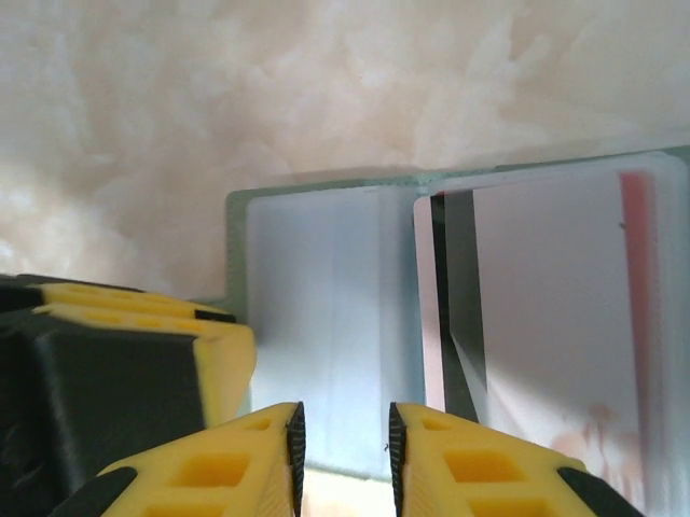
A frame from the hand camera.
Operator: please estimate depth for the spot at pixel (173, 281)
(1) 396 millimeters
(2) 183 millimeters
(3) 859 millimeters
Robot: 2
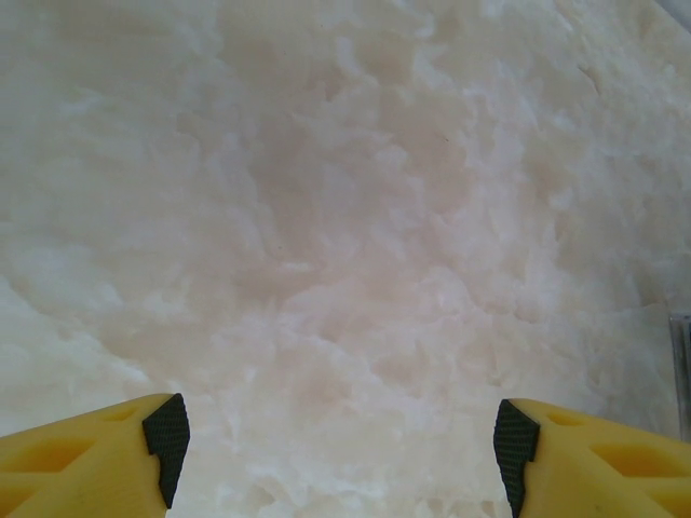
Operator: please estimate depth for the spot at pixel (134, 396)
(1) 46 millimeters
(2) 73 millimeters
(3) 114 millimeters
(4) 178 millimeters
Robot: 4
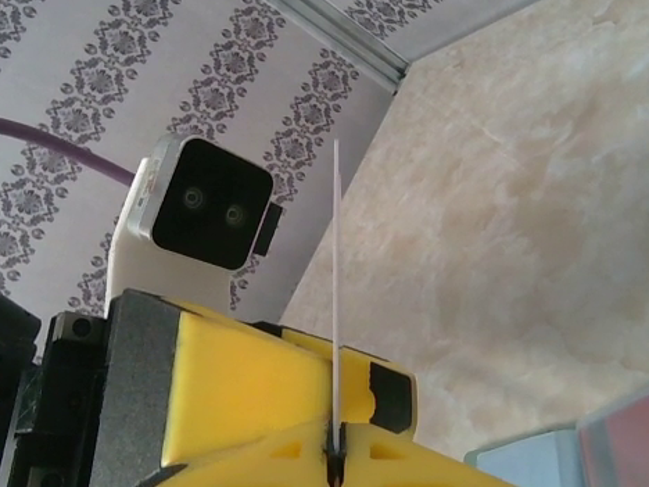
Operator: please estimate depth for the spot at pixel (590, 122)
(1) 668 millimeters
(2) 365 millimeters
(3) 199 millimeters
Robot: 2
